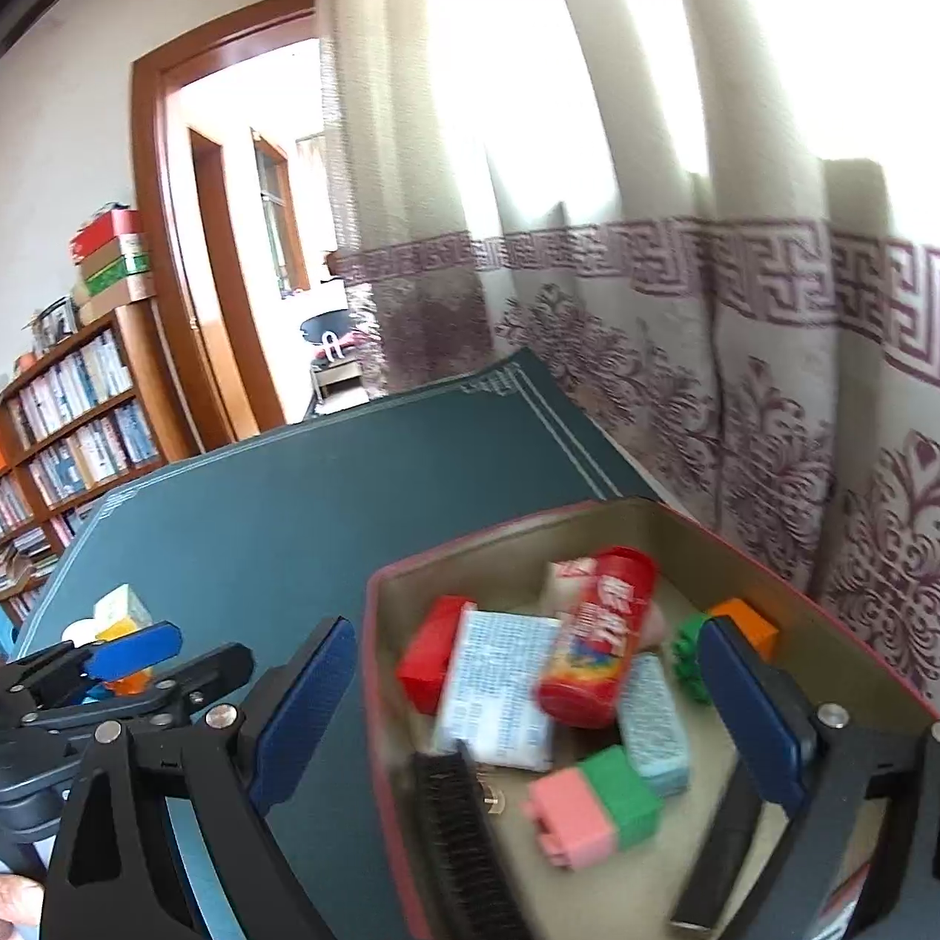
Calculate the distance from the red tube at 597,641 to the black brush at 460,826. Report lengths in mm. 93 millimetres
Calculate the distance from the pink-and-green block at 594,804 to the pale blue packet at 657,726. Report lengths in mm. 44 millimetres
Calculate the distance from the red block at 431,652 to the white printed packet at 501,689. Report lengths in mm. 45 millimetres
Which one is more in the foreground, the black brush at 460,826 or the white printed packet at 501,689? the black brush
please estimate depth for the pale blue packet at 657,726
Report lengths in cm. 16.0 centimetres
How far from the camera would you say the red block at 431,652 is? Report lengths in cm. 21.3 centimetres
